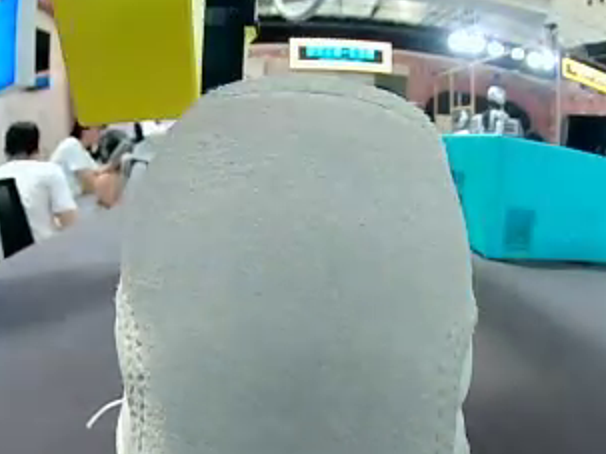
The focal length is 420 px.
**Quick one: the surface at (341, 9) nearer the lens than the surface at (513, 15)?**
no

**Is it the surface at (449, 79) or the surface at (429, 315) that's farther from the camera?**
surface at (449, 79)

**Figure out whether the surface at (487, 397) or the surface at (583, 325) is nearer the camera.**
surface at (487, 397)

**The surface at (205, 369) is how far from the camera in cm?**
6.0

